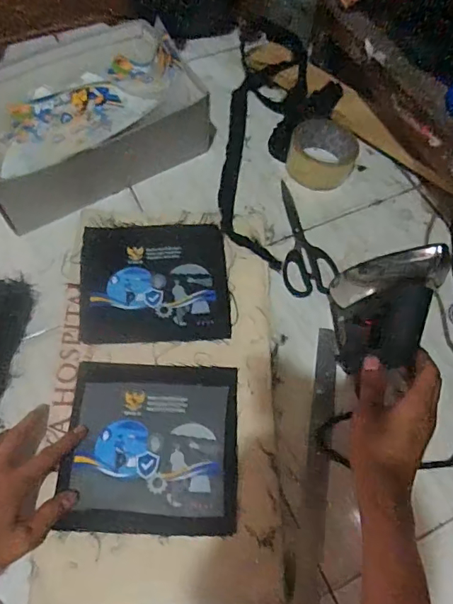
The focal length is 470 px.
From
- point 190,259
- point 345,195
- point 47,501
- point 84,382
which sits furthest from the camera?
point 345,195

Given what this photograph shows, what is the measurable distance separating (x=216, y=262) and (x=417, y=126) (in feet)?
1.056

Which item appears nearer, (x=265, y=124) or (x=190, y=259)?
(x=190, y=259)

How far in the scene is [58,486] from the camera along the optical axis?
47.7 centimetres

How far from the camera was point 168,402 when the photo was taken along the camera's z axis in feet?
1.724

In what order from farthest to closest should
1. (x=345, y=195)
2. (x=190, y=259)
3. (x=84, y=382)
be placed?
(x=345, y=195)
(x=190, y=259)
(x=84, y=382)

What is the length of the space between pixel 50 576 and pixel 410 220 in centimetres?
61.5

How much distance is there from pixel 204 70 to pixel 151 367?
0.510m

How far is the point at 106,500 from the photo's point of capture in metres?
0.476

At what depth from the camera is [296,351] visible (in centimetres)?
57.6

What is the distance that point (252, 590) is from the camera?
451 millimetres

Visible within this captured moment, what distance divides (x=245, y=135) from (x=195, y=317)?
321 mm

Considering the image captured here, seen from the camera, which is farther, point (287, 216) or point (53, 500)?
point (287, 216)

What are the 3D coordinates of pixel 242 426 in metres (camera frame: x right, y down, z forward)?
(0.017, 0.135, 0.516)

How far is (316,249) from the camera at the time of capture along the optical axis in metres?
0.648

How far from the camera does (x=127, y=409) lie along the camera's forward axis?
51.9 cm

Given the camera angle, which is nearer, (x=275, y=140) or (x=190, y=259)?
(x=190, y=259)

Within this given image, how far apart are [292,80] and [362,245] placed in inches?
12.07

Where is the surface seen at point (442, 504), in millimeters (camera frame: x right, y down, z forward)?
(229, 215, 503)

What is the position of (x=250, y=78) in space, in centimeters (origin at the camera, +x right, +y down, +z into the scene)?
(4.0, -36.3, 77.1)

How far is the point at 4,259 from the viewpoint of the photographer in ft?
1.992

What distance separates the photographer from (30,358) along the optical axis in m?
0.551

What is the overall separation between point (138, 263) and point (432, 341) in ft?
1.271
